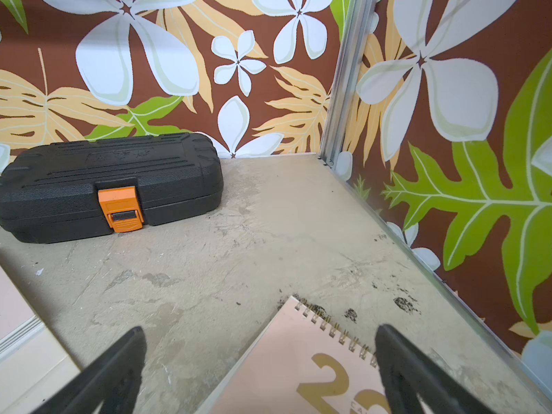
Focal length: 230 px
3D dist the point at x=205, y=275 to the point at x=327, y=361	14 cm.
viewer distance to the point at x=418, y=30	34 cm.
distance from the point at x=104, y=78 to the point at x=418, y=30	48 cm.
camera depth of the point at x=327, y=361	19 cm.
